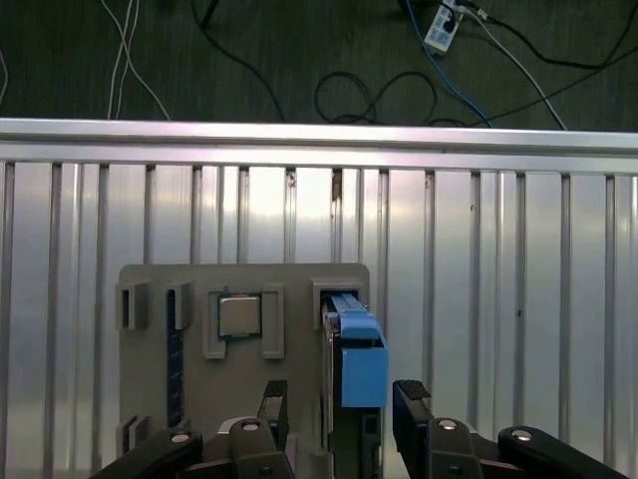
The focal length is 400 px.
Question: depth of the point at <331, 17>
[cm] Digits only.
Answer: 119.4

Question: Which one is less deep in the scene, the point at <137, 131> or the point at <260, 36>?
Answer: point at <137, 131>

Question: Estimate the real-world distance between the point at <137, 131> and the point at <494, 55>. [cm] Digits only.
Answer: 121.5

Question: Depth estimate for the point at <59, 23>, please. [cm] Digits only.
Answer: 119.5

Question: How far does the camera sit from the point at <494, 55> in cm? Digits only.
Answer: 120.3

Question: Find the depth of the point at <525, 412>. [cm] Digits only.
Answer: 33.6

